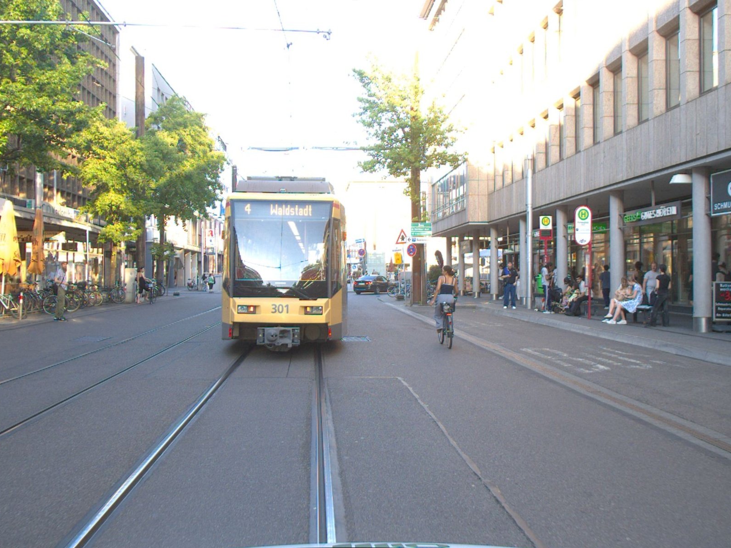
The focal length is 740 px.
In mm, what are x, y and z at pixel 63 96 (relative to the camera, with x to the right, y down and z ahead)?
(-9024, -5065, 21866)

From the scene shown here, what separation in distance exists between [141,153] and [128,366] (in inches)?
883

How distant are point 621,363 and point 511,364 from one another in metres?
1.86

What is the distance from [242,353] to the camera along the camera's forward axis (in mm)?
14709

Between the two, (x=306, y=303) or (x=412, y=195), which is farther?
(x=412, y=195)

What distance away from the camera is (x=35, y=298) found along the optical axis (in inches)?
1011

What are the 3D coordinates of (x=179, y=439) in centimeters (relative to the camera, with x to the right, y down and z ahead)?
(-177, 150, 699)

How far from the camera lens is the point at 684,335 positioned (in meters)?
16.7

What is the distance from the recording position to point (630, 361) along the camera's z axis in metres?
13.2

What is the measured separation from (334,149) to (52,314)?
18.1m

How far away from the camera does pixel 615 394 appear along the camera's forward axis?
10.1m

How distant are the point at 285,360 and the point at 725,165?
11886 mm

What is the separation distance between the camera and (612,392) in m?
10.4

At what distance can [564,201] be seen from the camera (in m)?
26.8

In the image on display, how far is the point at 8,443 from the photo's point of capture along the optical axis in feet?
22.4

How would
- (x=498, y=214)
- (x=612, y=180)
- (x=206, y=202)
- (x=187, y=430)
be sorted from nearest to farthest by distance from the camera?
(x=187, y=430), (x=612, y=180), (x=498, y=214), (x=206, y=202)

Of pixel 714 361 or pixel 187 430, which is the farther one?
pixel 714 361

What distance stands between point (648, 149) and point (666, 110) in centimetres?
105

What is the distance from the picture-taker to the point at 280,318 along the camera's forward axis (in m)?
12.9

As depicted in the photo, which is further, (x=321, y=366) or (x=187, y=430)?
(x=321, y=366)

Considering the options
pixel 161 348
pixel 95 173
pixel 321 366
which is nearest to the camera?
pixel 321 366

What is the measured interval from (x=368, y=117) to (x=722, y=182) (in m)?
20.5

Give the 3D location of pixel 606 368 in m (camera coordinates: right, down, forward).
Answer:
(4.06, 1.52, 12.54)
